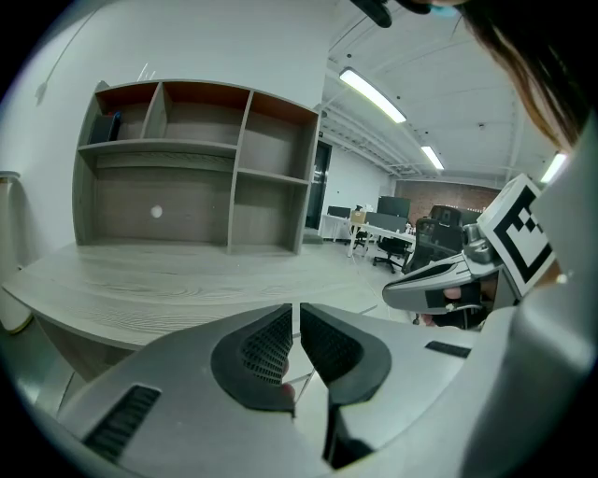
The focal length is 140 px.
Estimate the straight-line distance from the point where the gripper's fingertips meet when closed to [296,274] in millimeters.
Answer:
278

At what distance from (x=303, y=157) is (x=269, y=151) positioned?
0.439 feet

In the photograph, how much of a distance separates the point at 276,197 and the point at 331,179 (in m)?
3.469

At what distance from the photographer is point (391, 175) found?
4.441 metres

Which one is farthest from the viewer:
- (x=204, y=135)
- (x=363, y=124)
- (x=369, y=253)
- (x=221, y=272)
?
(x=369, y=253)

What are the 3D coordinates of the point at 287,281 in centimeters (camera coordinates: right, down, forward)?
(-2.7, 10.9, 33.9)

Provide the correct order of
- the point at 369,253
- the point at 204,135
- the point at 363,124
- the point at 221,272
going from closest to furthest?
1. the point at 221,272
2. the point at 204,135
3. the point at 363,124
4. the point at 369,253

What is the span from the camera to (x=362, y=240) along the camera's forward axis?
3.631 meters

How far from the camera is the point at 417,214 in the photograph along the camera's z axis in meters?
4.002

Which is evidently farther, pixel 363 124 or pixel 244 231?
pixel 363 124

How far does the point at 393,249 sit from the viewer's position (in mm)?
2336

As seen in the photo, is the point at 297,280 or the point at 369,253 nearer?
the point at 297,280

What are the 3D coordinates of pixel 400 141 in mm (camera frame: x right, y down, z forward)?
(2392, -2256, 2510)

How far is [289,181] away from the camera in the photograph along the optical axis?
469 mm

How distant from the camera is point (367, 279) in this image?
192.3 centimetres

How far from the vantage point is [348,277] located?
40.3cm

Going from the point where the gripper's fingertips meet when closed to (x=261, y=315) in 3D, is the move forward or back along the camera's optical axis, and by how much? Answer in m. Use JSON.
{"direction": "back", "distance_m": 0.024}

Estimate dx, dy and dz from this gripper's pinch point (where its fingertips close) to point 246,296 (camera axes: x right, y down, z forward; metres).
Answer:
(-0.110, 0.063, 0.146)

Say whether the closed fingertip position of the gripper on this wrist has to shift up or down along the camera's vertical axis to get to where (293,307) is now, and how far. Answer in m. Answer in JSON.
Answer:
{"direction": "down", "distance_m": 0.079}

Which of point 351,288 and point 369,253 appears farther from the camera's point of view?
point 369,253

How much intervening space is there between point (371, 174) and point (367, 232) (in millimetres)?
2331

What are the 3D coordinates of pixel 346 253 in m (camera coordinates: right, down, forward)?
(1.075, 0.364, 3.071)

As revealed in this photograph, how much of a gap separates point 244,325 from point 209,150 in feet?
1.622

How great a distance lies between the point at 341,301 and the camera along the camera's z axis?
0.286 metres

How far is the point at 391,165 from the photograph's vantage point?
12.434 feet

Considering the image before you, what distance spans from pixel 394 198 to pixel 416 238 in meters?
1.219

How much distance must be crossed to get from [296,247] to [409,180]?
19.262 ft
